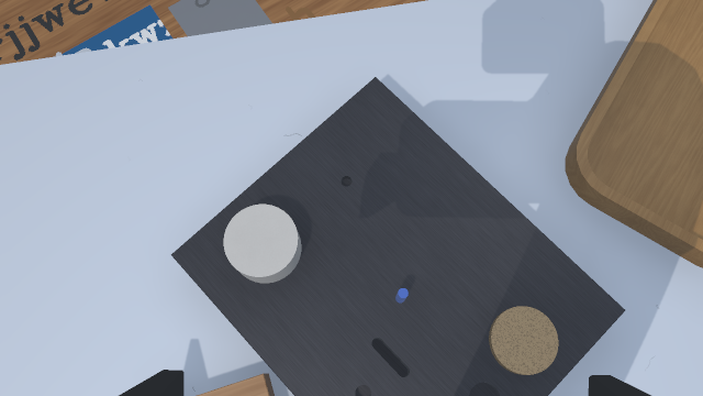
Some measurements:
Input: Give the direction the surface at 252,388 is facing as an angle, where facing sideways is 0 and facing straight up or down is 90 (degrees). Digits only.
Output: 90
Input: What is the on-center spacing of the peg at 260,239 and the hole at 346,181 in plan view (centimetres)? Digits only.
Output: 6.5
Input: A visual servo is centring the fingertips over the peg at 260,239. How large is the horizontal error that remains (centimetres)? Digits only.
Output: 10.0
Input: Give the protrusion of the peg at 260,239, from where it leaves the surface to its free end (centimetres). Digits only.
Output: 2.4
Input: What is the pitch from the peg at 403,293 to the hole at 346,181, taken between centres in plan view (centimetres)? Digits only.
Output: 8.0
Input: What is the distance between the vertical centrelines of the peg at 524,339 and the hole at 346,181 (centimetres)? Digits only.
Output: 14.2
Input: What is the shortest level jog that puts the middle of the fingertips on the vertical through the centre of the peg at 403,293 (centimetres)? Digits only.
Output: 5.2
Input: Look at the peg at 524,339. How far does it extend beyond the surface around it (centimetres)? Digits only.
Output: 0.6
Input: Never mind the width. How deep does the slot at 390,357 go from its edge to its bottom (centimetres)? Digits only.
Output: 1.3
